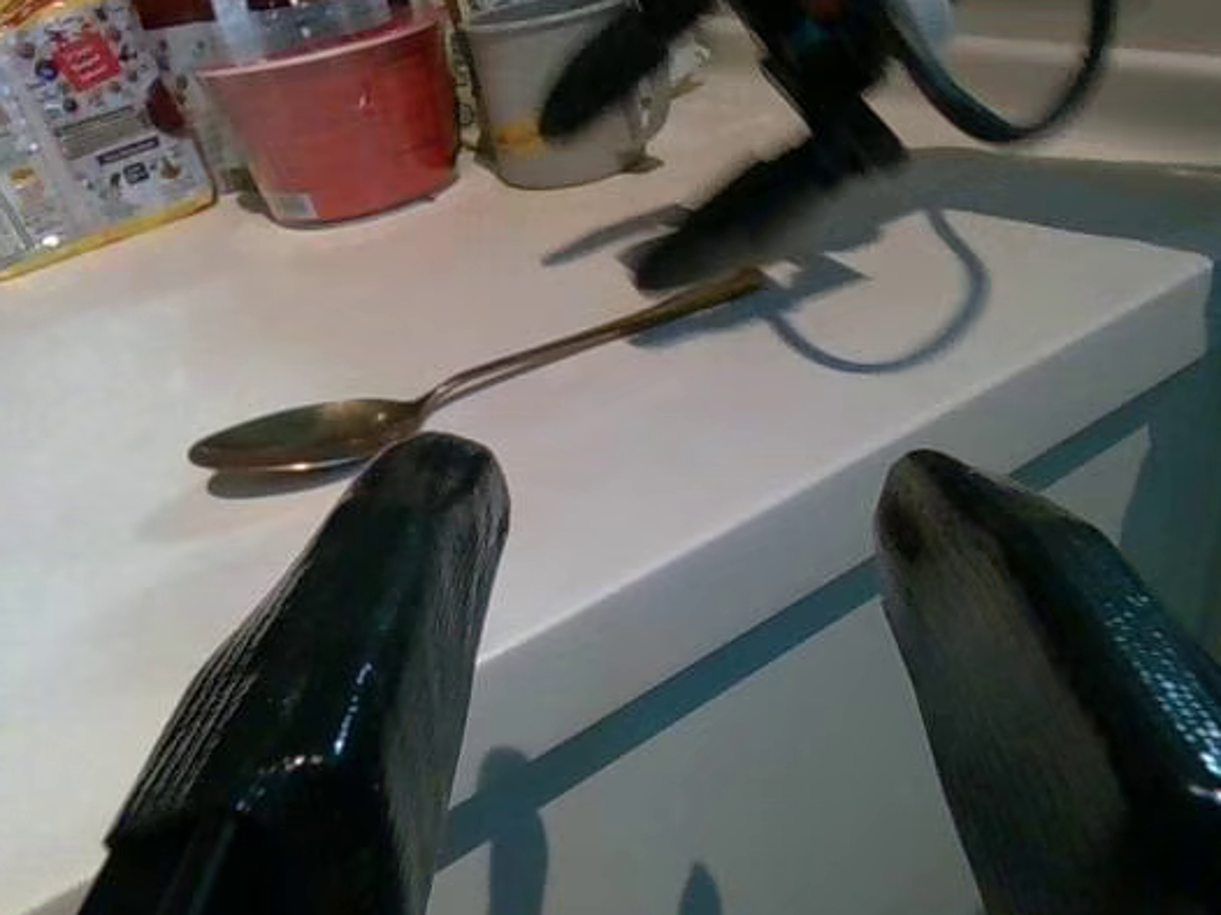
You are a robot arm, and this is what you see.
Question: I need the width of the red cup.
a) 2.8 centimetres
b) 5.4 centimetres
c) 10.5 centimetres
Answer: c)

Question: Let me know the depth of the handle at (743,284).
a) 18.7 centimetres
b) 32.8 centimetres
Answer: b)

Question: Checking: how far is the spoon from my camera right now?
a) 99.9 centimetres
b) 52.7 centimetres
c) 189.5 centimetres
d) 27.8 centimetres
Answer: d)

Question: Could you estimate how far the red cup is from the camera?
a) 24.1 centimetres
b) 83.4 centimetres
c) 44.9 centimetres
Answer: c)

